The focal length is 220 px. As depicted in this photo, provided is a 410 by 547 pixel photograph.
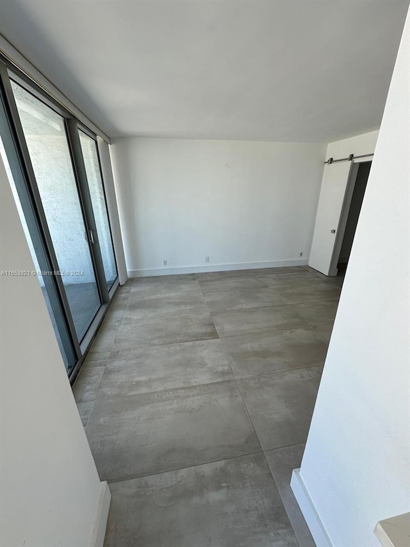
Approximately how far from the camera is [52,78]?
1705 mm

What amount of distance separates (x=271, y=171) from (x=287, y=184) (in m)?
0.43

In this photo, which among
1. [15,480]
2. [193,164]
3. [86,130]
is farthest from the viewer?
[193,164]

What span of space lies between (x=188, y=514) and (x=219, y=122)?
366 cm

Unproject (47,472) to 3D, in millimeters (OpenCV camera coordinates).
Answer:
(-518, 654, 718)

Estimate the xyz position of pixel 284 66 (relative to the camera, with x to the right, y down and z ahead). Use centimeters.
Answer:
(56, -146, 154)

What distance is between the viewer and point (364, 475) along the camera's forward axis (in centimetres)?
78

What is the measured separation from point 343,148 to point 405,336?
4.52m

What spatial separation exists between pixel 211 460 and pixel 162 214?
369 cm

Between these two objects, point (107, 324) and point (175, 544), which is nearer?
point (175, 544)

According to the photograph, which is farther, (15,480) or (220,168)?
(220,168)

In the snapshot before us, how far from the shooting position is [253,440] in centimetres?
154

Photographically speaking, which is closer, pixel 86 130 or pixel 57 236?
pixel 57 236

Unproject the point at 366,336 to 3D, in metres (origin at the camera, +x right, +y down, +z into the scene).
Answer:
(0.55, 0.21, 0.74)

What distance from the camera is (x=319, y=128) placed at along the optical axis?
10.3 feet

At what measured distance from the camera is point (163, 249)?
4.38m

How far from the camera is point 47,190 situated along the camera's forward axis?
1949 millimetres

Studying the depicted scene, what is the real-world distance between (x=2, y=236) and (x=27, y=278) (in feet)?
0.54

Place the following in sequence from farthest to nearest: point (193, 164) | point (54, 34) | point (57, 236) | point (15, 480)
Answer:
point (193, 164) > point (57, 236) > point (54, 34) > point (15, 480)

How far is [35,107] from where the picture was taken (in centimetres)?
184

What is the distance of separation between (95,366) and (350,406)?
2202mm

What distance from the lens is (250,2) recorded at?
3.35ft

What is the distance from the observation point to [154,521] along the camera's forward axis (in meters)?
1.16
